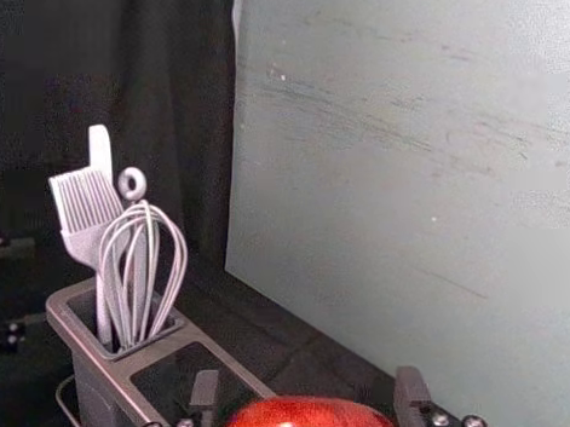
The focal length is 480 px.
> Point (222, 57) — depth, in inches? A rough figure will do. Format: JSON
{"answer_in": 33}
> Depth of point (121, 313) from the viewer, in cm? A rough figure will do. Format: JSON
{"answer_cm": 27}
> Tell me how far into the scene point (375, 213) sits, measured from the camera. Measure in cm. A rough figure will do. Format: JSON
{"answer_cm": 80}
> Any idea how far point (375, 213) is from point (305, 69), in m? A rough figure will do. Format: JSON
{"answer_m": 0.27}
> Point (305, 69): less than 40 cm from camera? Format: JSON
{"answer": false}
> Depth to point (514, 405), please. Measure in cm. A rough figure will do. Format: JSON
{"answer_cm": 75}
